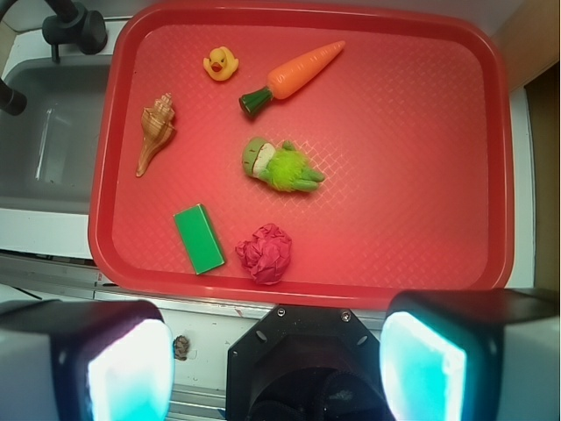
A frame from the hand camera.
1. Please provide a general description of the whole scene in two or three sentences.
A red tray holds a small yellow duck, a toy carrot, a spiral shell, a green block, a crumpled pinkish-red ball and a small figure with a fuzzy green body. A grey sink with a black tap is partly visible on the left. Two gripper fingers with glowing pale blue areas appear at the bottom of the view.
2. Can you measure the shell @ (155, 133) to pixel (553, 110)?
404 millimeters or so.
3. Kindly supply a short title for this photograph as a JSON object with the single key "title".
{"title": "Assorted Small Items on a Red Tray"}
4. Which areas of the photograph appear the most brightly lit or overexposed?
The glowing gripper fingertips
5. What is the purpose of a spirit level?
A spirit level is used to check whether a surface is horizontal or vertical.
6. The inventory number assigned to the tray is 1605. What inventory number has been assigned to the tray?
The tray's inventory number is 1605.
